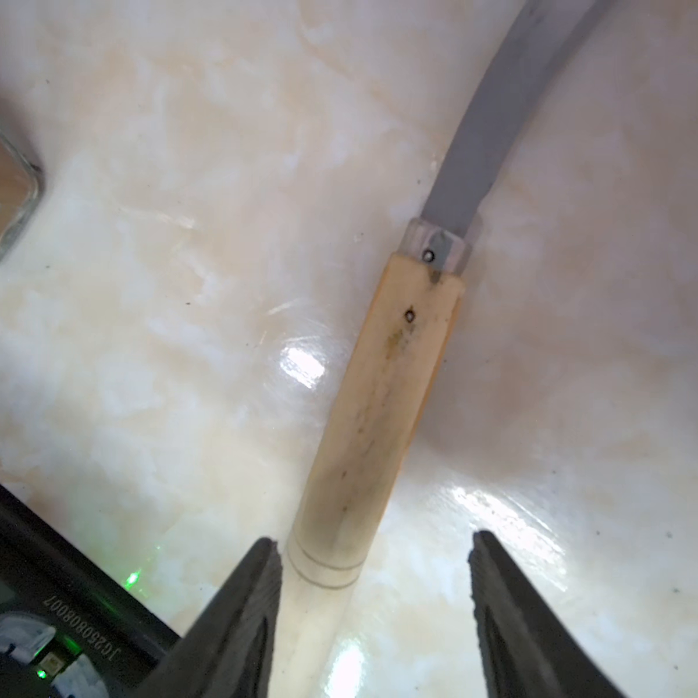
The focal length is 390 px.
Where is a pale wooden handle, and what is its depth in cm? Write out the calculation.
Pixel: (410, 318)
Opposite edges: (313, 581), (429, 267)
Apparent span = √((429 - 313)² + (581 - 267)²) = 335 px
Real span ≈ 8.1 cm
Distance = focal length · real span / apparent span = 390 · 8.1 / 335 = 9.4 cm
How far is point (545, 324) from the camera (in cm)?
10.3
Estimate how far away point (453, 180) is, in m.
0.10
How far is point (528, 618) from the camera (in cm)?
6.9
